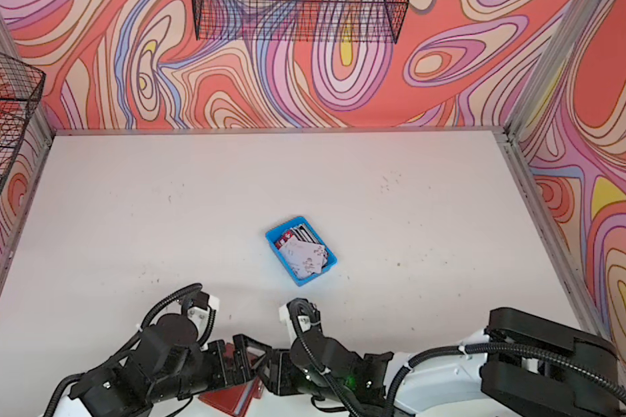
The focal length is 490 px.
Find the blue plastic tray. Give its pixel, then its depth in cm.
(273, 236), 100.8 cm
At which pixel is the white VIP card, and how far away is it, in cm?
(307, 258), 95.5 cm
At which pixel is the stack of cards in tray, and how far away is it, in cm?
(299, 236), 99.3 cm
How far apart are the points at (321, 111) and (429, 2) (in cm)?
35.8
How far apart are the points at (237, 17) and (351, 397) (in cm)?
77.3
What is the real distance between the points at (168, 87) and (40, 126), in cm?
34.1
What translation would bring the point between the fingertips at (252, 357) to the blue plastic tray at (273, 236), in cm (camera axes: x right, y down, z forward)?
3.8, -16.7, 22.5
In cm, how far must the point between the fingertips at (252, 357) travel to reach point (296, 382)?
8.1
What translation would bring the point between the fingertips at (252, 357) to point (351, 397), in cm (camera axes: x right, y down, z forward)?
13.6, 0.9, -12.4
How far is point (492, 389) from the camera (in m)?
0.465
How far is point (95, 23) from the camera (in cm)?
105.3
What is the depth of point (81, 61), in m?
1.121
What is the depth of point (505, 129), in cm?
128.5
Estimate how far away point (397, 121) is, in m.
1.274
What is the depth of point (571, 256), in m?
1.066
